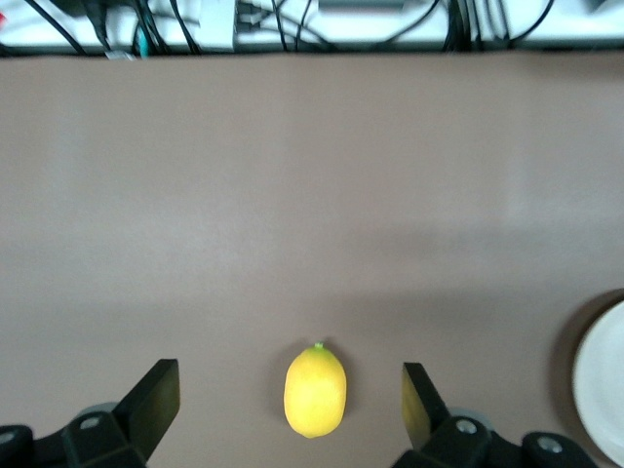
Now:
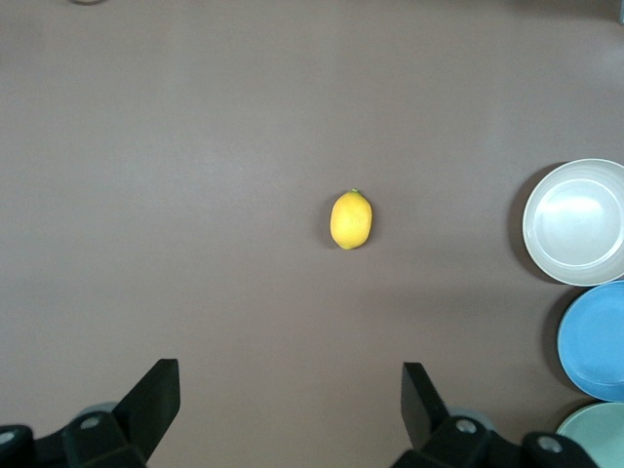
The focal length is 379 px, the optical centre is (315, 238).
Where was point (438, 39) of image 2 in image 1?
[426, 114]
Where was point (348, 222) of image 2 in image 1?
[309, 403]
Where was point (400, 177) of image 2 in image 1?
[385, 313]
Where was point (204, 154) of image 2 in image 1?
[96, 291]
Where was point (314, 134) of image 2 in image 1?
[256, 255]
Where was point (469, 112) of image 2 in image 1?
[479, 214]
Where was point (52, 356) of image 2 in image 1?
out of view
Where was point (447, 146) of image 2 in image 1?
[450, 265]
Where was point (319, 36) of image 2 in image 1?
[256, 116]
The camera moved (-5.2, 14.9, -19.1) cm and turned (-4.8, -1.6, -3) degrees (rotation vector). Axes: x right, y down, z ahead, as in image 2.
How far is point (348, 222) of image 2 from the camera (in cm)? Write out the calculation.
In image 1: (309, 403)
Lens distortion: small
Corrected for the turn = (309, 403) rotated by (4.8, 1.6, 3) degrees = (312, 366)
Parallax in y = 366 - 222 = 144 px
Pixels from centre = 366 - 238 = 128 px
Depth = (focal length · move down - pixels from centre · move ahead) / parallax = (379 · 14.9 - 128 · (-19.1)) / 144 = (5647.1 - (-2444.8)) / 144 = 8091.9 / 144 = 56.2 cm
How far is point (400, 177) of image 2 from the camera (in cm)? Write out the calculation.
In image 1: (385, 313)
Lens distortion: small
Corrected for the turn = (385, 313) rotated by (4.8, 1.6, 3) degrees = (392, 285)
Parallax in y = 285 - 177 = 108 px
Pixels from centre = 285 - 238 = 47 px
Depth = (focal length · move down - pixels from centre · move ahead) / parallax = (379 · 14.9 - 47 · (-19.1)) / 108 = (5647.1 - (-897.7)) / 108 = 6544.8 / 108 = 60.6 cm
